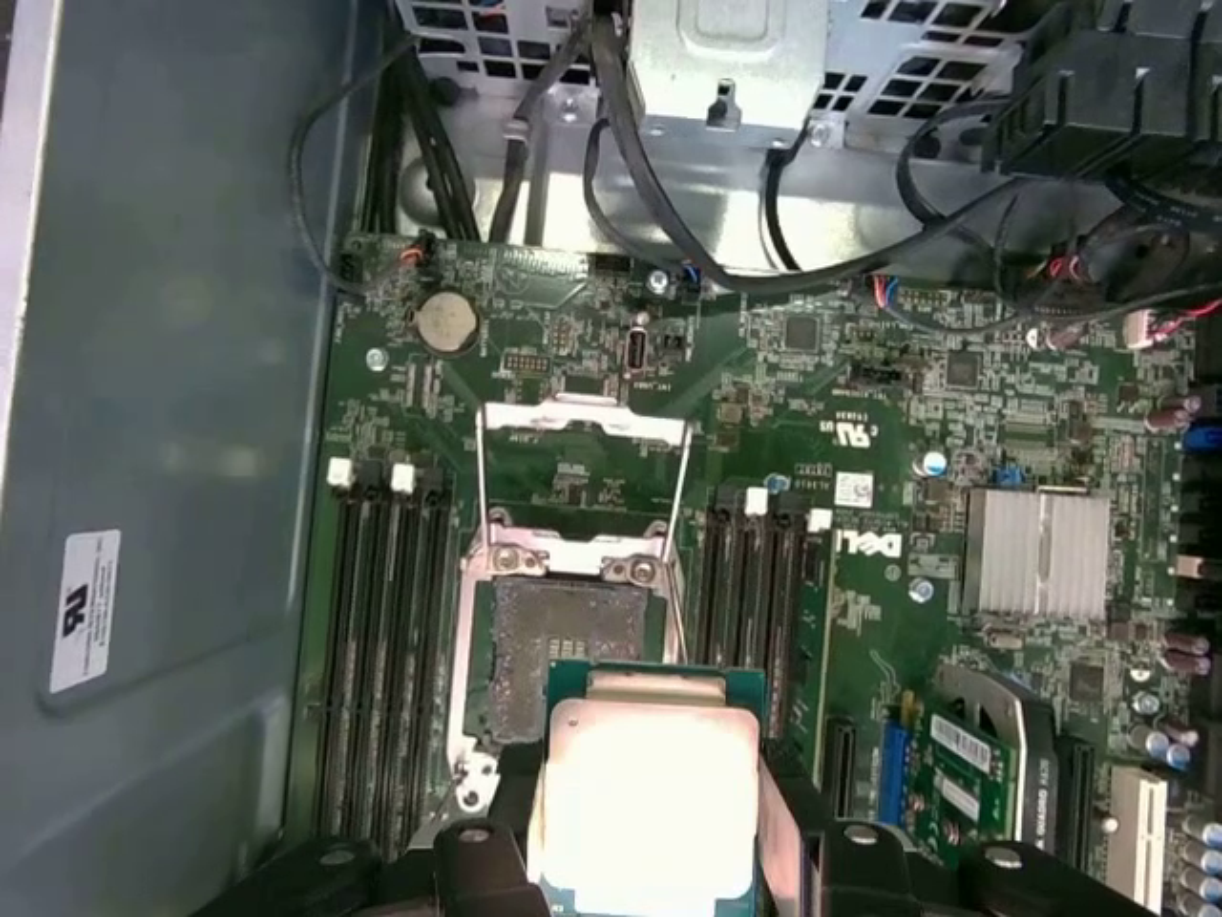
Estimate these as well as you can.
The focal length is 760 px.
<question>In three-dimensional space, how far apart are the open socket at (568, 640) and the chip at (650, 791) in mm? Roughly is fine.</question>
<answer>Approximately 109 mm</answer>
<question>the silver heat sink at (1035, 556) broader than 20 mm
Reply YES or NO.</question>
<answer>YES</answer>
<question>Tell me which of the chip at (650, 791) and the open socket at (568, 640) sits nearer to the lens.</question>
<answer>The chip</answer>
